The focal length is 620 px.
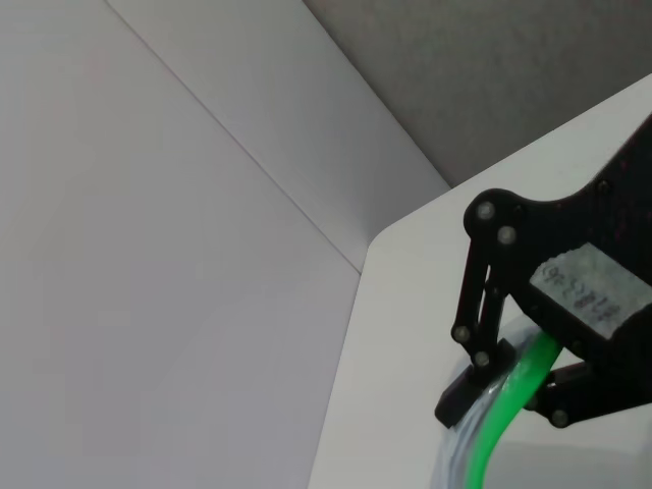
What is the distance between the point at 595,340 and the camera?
0.492 ft

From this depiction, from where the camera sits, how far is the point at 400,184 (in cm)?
87.5

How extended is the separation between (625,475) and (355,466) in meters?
0.219

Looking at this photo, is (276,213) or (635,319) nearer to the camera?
(635,319)

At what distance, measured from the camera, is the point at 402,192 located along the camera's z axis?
0.871m

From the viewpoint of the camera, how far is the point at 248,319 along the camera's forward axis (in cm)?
52.3

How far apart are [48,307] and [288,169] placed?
0.333m

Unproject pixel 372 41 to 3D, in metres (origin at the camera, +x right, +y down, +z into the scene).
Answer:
(0.073, -0.285, 0.862)

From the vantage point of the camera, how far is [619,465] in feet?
0.926

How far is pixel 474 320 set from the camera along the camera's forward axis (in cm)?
16.1

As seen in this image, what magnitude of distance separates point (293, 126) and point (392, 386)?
0.346 metres

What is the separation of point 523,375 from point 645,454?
16.3cm

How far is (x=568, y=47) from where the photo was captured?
816 mm

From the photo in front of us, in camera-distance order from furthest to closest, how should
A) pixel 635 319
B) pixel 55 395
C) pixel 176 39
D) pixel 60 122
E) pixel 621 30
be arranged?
pixel 621 30, pixel 176 39, pixel 60 122, pixel 55 395, pixel 635 319

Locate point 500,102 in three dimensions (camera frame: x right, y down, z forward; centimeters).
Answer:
(25.7, -20.6, 88.5)

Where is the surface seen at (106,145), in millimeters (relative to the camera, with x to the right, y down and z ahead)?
(-166, -80, 487)

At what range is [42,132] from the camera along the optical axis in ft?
1.462

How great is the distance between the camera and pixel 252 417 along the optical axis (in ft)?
1.574

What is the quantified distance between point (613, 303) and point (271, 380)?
0.394m

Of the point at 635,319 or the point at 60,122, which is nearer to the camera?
the point at 635,319

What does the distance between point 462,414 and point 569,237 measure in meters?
0.053

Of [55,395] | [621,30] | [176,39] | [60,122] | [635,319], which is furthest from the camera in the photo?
[621,30]

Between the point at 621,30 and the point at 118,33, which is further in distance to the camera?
the point at 621,30
